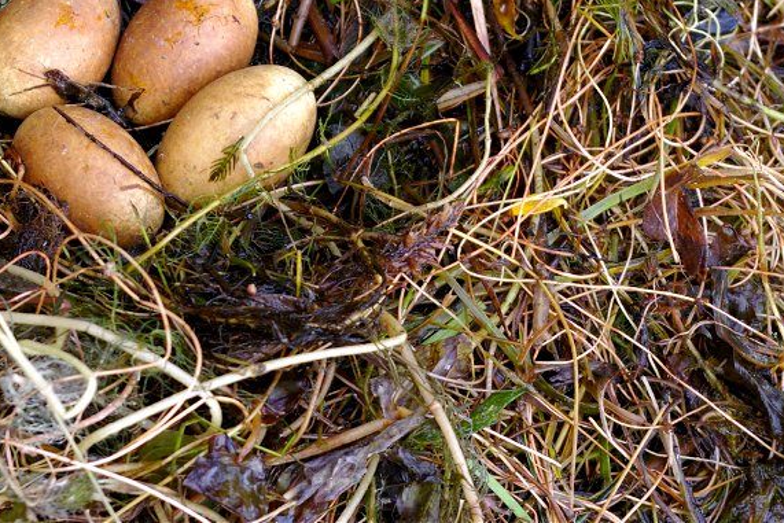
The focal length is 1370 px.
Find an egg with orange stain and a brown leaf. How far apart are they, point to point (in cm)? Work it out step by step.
Egg with orange stain: at (183, 44), depth ≈ 40.3 cm
Brown leaf: at (677, 225), depth ≈ 40.9 cm
Difference in the image plane ≈ 15.8 cm
Depth difference = 40.9 - 40.3 = 0.6 cm
Total distance = √(difference in the image plane² + depth difference²) = √(15.8² + 0.6²) = 15.8 cm
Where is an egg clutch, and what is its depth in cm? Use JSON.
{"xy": [144, 91], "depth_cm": 40.8}
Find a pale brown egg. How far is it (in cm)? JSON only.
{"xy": [229, 125], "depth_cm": 38.6}
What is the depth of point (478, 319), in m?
0.381
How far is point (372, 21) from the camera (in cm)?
42.1
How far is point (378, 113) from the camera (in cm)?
41.5
